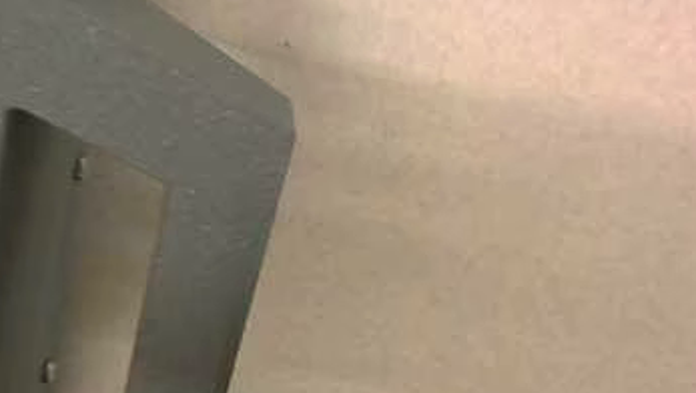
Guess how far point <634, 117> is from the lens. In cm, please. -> 21.1
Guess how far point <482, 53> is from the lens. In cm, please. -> 20.3
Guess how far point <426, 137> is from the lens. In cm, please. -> 20.7
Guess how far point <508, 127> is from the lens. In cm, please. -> 20.8
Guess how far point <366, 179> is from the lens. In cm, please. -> 20.9
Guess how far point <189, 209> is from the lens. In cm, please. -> 11.1
